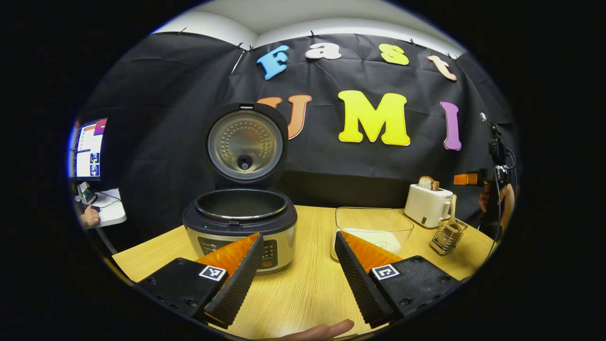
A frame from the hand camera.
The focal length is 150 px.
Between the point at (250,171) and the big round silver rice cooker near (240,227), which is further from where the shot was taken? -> The point at (250,171).
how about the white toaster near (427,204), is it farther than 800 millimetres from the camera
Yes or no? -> No.
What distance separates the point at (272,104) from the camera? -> 691 millimetres.
